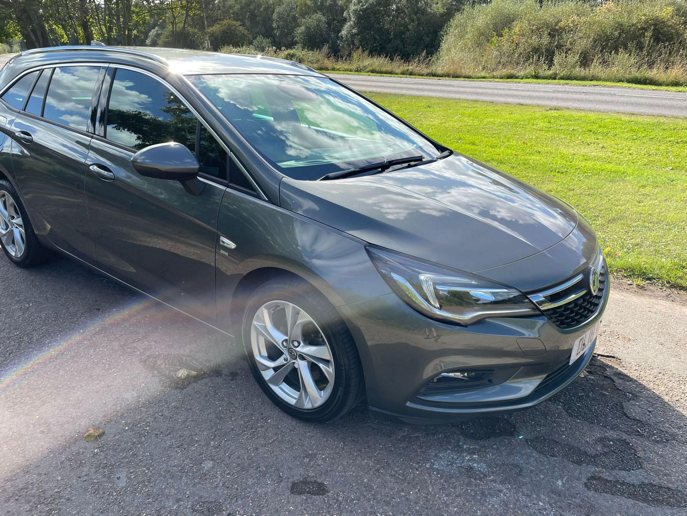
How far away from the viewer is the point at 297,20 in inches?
2375

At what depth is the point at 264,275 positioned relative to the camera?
2.47m

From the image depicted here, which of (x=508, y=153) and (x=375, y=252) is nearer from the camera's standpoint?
(x=375, y=252)

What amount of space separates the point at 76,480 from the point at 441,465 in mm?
1585

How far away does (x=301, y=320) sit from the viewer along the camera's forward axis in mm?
2357

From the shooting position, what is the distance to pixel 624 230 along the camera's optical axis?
5.15m

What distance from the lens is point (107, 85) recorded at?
10.6 ft

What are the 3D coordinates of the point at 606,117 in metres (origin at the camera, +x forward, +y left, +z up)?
(10.58, -5.51, 2.94)

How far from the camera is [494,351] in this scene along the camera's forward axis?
207 centimetres

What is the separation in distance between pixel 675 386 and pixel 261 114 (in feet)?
9.30

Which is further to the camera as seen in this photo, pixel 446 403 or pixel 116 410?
pixel 116 410

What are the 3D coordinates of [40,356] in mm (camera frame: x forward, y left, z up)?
(3045, 1825, -592)

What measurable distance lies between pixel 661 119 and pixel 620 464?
33.6ft

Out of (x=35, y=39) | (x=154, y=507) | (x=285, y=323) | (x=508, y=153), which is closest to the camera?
(x=154, y=507)

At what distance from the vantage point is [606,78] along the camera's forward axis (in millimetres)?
19531

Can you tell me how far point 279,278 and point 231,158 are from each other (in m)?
0.69

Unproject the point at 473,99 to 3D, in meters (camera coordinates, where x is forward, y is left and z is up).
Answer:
(14.35, -3.69, 4.50)

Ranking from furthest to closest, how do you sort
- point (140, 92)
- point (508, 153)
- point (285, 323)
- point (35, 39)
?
point (35, 39), point (508, 153), point (140, 92), point (285, 323)

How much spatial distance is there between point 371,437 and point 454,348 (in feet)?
2.38

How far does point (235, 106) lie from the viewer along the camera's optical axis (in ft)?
9.33

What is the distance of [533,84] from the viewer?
19.0 metres

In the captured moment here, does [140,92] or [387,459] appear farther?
[140,92]

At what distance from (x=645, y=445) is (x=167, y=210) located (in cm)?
269
